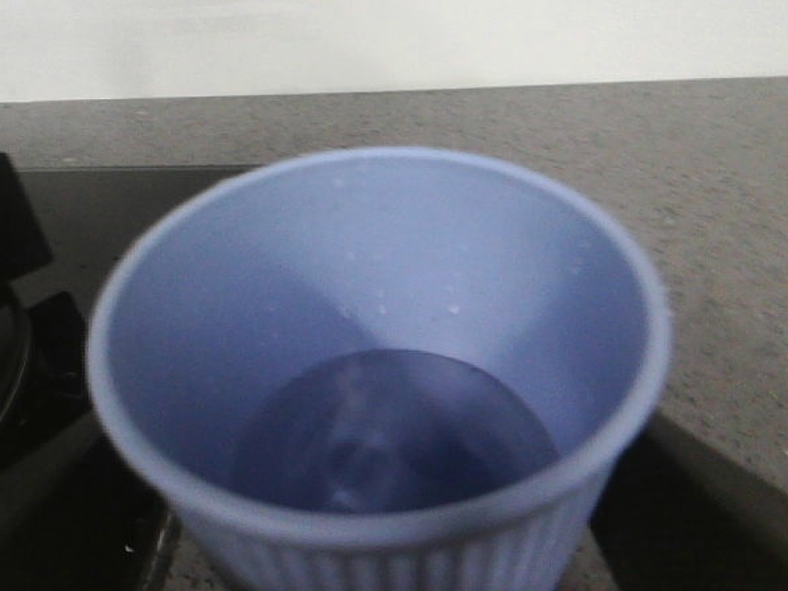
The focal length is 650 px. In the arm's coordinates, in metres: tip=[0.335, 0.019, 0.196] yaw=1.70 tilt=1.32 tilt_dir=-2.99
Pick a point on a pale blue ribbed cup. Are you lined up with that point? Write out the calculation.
Pale blue ribbed cup: pixel (378, 286)
Spot straight below the gripper: (378, 467)
Offset right in the image ≈ 0.003 m
Offset up in the image ≈ 0.030 m
Image right, in the arm's axes = (cos(yaw), sin(yaw)) = (cos(1.70), sin(1.70)) = (-0.129, 0.992)
Image up, in the arm's axes = (-sin(yaw), cos(yaw)) = (-0.992, -0.129)
Move = offset right * image right + offset up * image up = 0.003 * (-0.129, 0.992) + 0.030 * (-0.992, -0.129) = (-0.030, -0.001) m
New position = tip + move = (0.335, 0.019) + (-0.030, -0.001) = (0.305, 0.018) m
Distance to move = sqrt((-0.030)^2 + (-0.001)^2) = 0.030 m
Lined up (within 0.02 m)? 0.030 >= 0.02, so no
